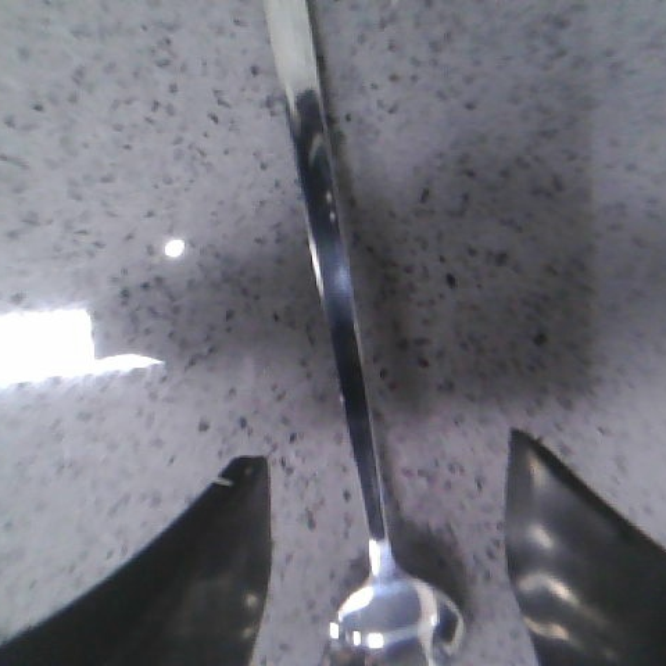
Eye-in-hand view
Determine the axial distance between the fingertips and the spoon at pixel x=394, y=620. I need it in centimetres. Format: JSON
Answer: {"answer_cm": 4}
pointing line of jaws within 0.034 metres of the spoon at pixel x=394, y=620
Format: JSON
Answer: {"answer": false}
